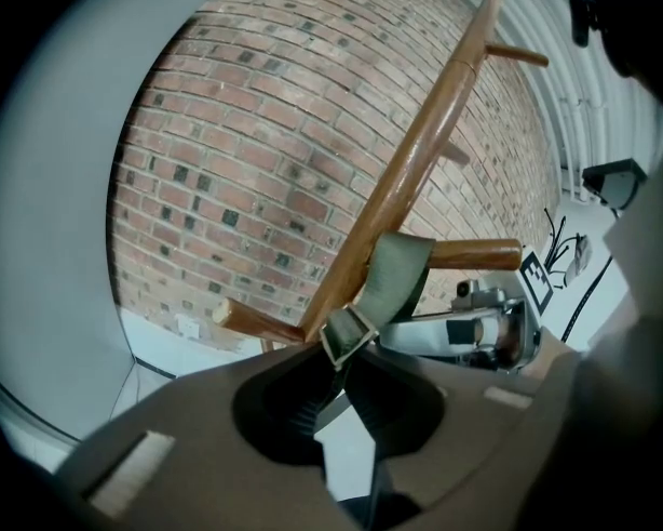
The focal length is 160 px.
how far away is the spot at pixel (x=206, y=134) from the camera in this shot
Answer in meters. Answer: 0.278 m
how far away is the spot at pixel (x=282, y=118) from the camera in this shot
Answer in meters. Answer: 0.305 m
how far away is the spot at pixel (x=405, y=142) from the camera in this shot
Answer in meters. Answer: 0.100 m
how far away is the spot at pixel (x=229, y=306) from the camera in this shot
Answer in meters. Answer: 0.080 m
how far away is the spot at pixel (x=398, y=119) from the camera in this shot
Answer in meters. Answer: 0.344 m
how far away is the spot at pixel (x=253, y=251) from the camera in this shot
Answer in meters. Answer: 0.438 m
